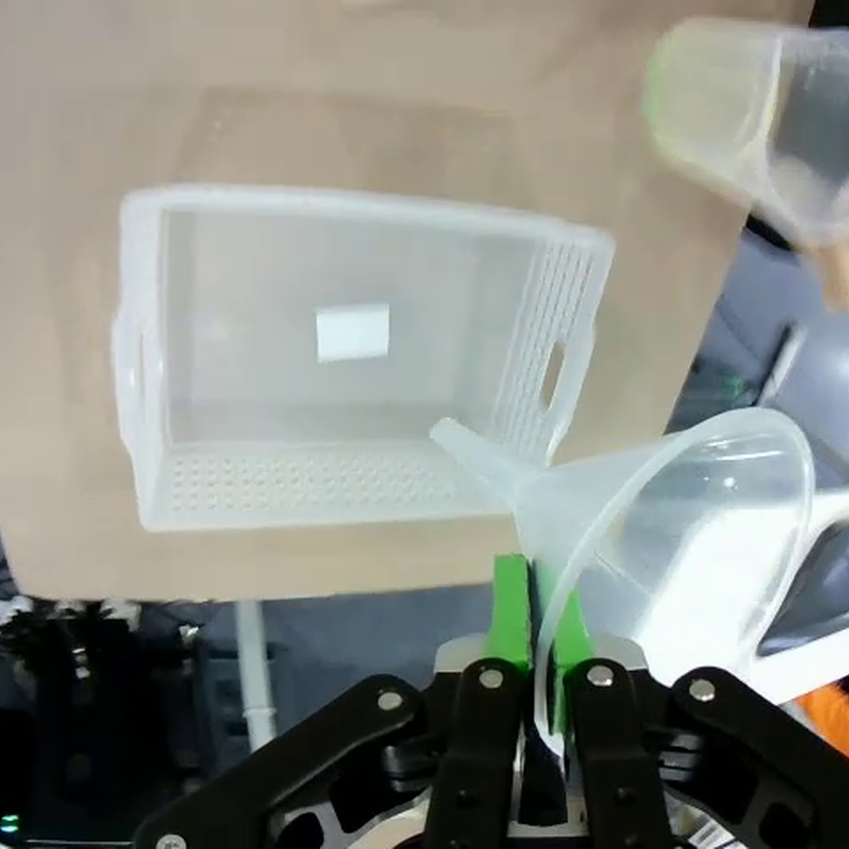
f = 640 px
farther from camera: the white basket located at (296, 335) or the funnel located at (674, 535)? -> the white basket
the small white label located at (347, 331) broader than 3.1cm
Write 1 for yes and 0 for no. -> 1
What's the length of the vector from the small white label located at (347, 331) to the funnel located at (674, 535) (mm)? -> 320mm
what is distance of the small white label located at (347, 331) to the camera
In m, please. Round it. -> 0.43m
